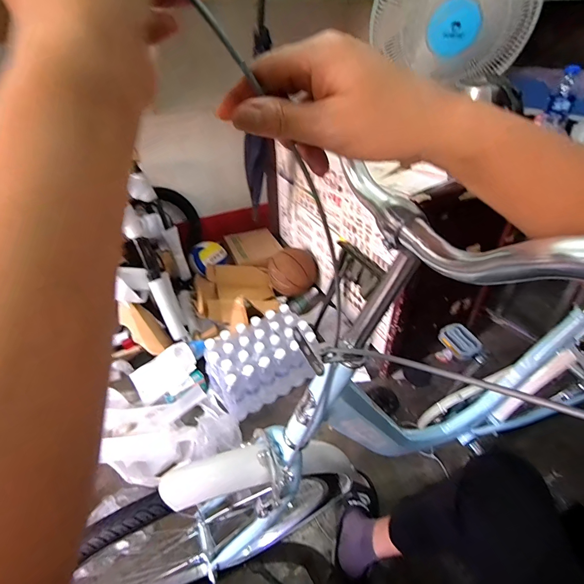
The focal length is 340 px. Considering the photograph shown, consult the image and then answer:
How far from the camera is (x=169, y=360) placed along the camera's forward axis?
4.222 feet

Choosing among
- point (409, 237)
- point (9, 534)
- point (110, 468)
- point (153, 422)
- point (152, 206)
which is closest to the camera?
point (9, 534)

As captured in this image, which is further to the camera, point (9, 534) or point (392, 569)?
point (392, 569)

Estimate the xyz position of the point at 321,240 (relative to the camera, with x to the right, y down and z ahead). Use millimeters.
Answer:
(137, -236, 1588)

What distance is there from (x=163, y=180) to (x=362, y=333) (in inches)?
67.31

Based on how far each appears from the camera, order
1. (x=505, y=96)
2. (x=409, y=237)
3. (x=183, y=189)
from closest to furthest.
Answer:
(x=409, y=237) < (x=505, y=96) < (x=183, y=189)

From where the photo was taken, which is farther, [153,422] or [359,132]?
[153,422]

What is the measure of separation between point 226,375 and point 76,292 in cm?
100.7

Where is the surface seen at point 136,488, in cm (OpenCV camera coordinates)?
(-45.6, 57.7, 101.1)

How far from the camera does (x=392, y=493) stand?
1.01 m

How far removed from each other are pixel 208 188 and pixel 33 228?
186.9 cm

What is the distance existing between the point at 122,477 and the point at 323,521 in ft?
1.91

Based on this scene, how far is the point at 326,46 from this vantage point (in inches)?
7.91

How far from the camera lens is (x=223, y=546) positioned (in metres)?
0.66

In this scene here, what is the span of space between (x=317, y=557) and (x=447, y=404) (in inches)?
20.21

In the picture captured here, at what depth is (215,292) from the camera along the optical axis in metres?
1.59

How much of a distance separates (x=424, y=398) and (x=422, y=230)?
116.6 cm

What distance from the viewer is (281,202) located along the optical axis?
187.7cm

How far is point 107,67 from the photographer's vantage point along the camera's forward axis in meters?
0.14

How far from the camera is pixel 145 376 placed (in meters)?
1.28

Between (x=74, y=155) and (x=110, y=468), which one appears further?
(x=110, y=468)

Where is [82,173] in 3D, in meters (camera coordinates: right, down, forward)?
(-0.081, -0.046, 0.133)

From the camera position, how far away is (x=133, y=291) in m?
1.34
